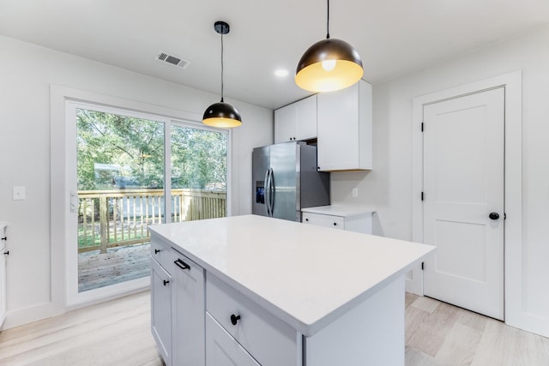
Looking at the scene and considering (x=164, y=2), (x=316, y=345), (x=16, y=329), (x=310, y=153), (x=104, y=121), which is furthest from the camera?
(x=310, y=153)

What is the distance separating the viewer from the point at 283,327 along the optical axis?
655 millimetres

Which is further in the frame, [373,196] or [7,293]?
[373,196]

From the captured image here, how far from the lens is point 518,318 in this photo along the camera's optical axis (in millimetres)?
2023

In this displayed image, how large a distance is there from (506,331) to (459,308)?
394mm

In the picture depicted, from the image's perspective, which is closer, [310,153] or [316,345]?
[316,345]

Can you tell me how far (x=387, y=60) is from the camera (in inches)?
96.4

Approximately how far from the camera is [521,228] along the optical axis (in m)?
2.02

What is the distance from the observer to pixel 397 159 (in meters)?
2.81

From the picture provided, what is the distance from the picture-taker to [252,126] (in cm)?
378

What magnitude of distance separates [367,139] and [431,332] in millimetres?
2016

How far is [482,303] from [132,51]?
4054 mm

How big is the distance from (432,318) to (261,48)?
296 cm

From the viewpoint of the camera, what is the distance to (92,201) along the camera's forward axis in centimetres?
255

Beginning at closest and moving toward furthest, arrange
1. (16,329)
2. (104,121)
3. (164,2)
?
(164,2) → (16,329) → (104,121)

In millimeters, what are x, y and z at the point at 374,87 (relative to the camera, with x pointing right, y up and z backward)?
(1254, 1195, -3018)

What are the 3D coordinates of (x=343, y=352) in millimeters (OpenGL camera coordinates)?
(218, -535, -758)

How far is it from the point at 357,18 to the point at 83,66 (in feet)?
8.56

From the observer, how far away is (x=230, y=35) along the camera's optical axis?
80.5 inches

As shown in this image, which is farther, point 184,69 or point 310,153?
point 310,153

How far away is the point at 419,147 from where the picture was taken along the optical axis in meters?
2.63

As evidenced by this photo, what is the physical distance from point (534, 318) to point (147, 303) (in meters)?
3.49

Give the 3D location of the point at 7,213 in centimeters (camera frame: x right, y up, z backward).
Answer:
(-231, -26, -207)
